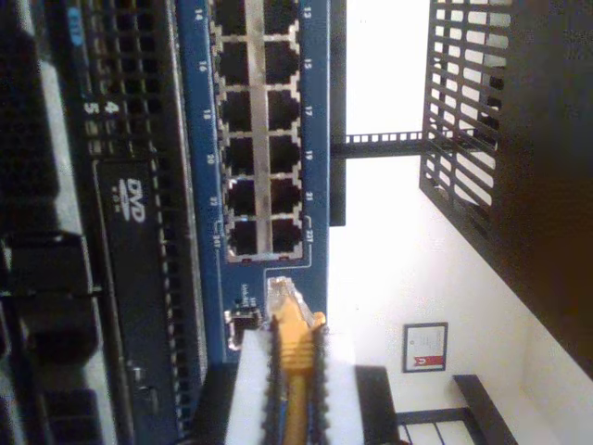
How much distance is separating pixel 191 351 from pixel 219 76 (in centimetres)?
9.1

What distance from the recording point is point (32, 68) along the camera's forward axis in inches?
5.89

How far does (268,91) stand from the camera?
172 millimetres

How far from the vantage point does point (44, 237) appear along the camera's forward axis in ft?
0.551

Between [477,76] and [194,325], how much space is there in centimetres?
36.1

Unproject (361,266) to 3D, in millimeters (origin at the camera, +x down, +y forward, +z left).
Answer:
(309, 3769, -390)

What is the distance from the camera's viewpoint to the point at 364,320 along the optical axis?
3.953m

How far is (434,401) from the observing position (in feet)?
14.561

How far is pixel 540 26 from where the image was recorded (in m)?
0.346

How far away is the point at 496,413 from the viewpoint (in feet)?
14.047

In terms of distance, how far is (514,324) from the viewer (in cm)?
419.6

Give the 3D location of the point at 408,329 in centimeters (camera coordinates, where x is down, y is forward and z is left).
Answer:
(80.8, 418.4, -77.4)

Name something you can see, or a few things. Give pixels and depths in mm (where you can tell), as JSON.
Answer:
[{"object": "thin orange-yellow network cable", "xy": [295, 372]}, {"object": "small clear plastic plug", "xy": [283, 298]}, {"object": "rack-mounted network switch", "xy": [199, 139], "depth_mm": 174}]

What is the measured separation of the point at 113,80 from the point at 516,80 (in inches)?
11.99

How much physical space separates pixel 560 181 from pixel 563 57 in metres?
0.071

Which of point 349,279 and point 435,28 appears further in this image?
point 349,279

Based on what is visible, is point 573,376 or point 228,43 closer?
point 228,43

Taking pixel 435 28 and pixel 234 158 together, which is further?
pixel 435 28
